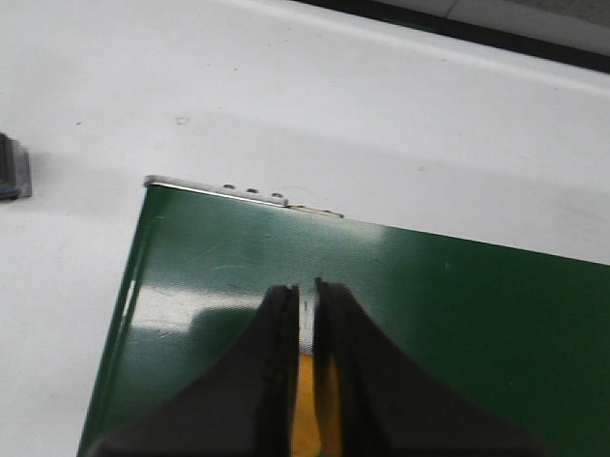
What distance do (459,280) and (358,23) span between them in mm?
222

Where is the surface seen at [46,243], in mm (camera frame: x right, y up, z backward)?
(-167, -10, -311)

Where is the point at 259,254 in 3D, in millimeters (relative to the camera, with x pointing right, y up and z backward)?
(-25, -14, -259)

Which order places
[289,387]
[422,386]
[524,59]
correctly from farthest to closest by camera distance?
[524,59], [289,387], [422,386]

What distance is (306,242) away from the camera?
0.863 ft

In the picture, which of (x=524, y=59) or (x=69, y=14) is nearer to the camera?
(x=69, y=14)

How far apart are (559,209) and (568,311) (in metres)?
0.115

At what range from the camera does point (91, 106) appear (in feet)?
1.088

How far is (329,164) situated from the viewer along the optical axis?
34.5 cm

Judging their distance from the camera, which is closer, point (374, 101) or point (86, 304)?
point (86, 304)

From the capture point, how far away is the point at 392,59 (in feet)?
1.210

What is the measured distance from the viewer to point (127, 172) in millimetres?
326

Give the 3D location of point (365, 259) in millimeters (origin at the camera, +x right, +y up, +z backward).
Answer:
(34, -17, -265)

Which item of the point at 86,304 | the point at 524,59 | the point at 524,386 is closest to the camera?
the point at 524,386

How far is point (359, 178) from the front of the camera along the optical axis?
34.6 centimetres

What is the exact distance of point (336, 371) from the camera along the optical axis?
86 mm

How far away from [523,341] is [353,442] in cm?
22.7

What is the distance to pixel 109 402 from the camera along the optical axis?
0.237 m

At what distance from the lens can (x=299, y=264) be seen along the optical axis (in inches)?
10.26

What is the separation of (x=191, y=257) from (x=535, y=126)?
28.6 centimetres

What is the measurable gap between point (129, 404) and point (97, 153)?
173 millimetres

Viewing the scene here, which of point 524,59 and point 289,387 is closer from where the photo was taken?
point 289,387
